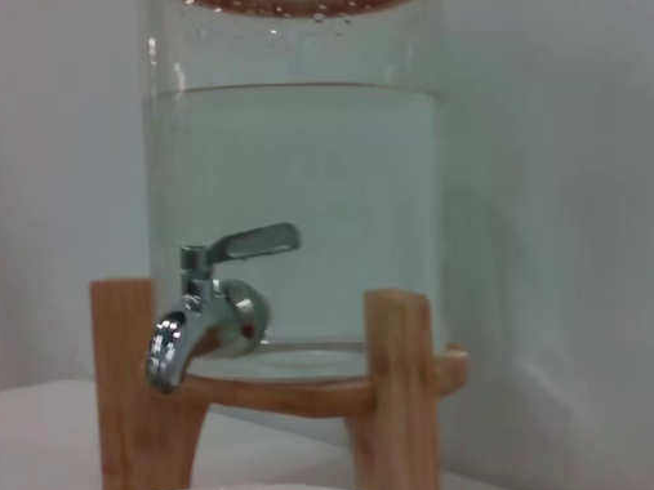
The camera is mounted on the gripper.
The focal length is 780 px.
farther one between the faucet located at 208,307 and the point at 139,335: the point at 139,335
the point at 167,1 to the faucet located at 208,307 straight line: 14.7 centimeters
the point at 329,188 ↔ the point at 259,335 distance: 7.1 centimeters
